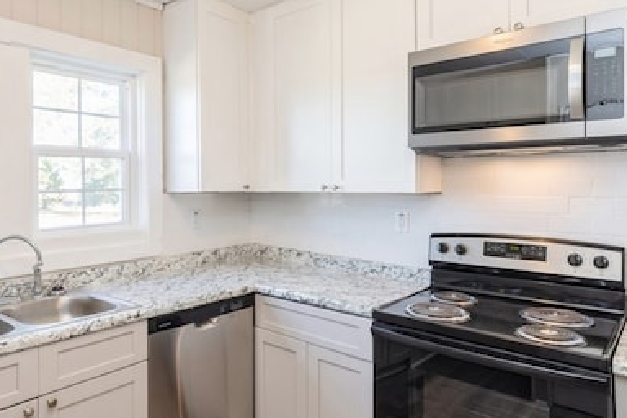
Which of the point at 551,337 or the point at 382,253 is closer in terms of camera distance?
the point at 551,337

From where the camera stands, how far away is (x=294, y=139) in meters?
2.62

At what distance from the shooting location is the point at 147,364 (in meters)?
1.92

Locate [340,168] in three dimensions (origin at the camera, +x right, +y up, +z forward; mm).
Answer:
(131, 211, 2438)

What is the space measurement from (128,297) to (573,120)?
1936 millimetres

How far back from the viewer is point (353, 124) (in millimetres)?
2374

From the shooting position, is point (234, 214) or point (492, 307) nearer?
point (492, 307)

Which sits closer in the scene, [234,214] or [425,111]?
[425,111]

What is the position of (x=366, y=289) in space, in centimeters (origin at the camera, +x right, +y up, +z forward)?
(25, -39, 231)

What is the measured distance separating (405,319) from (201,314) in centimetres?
91

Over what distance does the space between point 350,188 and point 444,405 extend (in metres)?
1.07

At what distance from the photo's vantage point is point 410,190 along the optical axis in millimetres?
2217

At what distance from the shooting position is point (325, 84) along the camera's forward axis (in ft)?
8.10

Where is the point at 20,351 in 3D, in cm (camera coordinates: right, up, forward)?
(-99, -48, 151)

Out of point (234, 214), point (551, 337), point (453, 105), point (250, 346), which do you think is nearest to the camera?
point (551, 337)

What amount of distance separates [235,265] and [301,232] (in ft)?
1.58

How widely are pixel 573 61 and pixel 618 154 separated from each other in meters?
0.54

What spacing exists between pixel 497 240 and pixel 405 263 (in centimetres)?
51

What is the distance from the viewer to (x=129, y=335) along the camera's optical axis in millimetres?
1846

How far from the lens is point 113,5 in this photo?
2.41m

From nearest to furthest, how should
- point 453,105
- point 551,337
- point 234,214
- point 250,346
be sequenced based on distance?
point 551,337
point 453,105
point 250,346
point 234,214

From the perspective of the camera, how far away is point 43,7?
2.12m

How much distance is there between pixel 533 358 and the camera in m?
1.57
